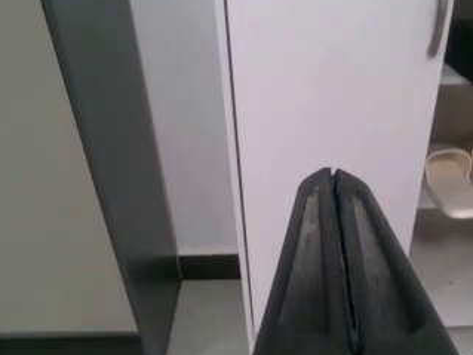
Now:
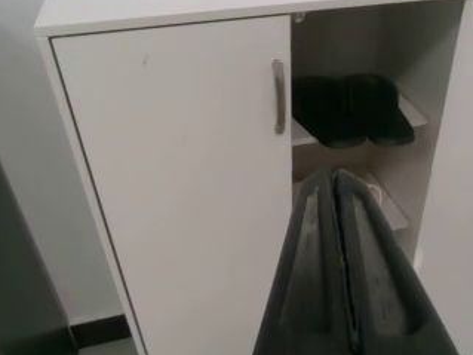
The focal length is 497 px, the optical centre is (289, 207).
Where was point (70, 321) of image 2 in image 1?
[179, 251]
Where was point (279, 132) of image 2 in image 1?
[431, 56]
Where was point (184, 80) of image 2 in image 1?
out of view
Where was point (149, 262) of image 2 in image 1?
[272, 182]
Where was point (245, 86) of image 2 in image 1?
out of view
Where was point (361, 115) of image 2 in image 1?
out of view
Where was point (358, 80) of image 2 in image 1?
out of view
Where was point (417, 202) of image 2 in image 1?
out of view
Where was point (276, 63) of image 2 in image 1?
out of view
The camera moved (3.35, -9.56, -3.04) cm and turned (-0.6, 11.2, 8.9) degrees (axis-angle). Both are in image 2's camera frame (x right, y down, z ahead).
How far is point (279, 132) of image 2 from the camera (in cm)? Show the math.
In image 1: (431, 56)
Lens distortion: small
Corrected for the turn = (431, 56) rotated by (0.6, -11.2, -8.9) degrees = (306, 43)
Disparity in y = 43 − 132 = -89 px
Pixels from centre = 43 − 207 = -164 px
Depth = (focal length × move down − pixels from centre × move ahead) / disparity = (497 × (-9.56) − (-164) × (-3.04)) / (-89) = (-4751.32 − 498.56) / (-89) = -5249.88 / (-89) = 59.0 cm
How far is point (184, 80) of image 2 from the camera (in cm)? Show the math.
In image 1: out of view, so can't triangulate
Depth by eye ≈ 52.0 cm
